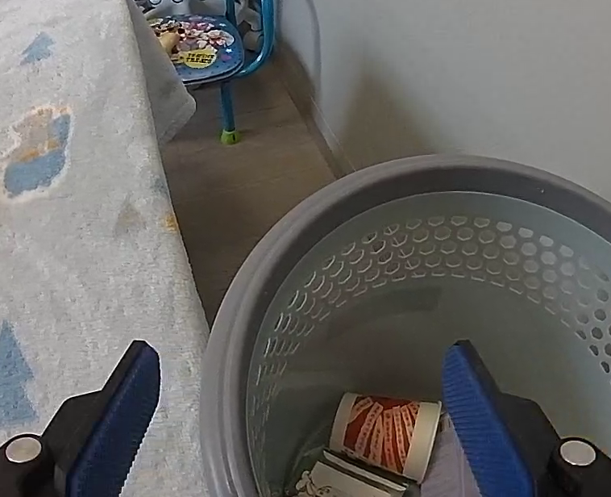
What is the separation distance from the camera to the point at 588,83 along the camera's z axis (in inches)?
12.74

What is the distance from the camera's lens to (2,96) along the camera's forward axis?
318 mm

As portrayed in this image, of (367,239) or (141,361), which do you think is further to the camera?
(367,239)

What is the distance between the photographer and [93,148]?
284 mm

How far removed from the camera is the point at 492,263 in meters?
0.301

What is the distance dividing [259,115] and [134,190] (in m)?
0.773

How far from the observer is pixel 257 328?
193mm

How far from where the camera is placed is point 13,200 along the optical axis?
257mm

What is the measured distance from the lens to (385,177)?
241 mm

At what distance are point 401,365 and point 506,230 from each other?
0.486 ft

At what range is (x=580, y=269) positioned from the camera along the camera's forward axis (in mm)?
271

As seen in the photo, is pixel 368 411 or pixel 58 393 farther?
pixel 368 411

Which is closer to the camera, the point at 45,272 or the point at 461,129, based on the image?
the point at 45,272

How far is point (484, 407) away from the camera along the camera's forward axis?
9.2 cm

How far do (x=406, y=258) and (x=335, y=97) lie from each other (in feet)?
1.997

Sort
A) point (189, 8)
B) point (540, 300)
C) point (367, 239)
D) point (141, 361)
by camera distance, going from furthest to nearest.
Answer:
point (189, 8) > point (540, 300) > point (367, 239) > point (141, 361)

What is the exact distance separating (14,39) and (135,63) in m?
0.150

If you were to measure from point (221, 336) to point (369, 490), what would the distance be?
250 millimetres

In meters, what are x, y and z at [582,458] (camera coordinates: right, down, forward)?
(0.048, 0.037, 0.071)

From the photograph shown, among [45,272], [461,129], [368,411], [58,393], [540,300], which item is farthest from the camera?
[461,129]

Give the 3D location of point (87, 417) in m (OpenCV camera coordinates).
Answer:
(-0.041, 0.032, 0.084)

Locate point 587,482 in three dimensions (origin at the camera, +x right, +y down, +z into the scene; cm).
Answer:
(4.6, 3.9, 6.6)

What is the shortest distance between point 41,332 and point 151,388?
0.437ft
